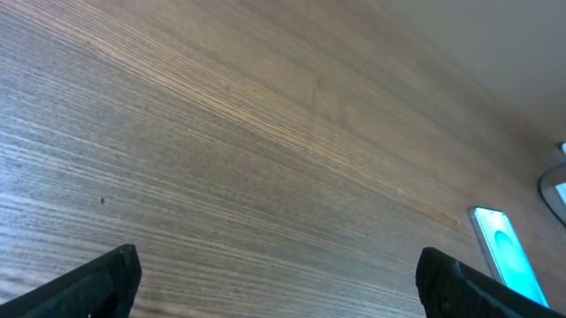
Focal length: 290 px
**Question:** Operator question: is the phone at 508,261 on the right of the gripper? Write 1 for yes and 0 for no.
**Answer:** 1

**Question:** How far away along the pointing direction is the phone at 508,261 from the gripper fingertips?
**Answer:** Around 15.0 cm forward.

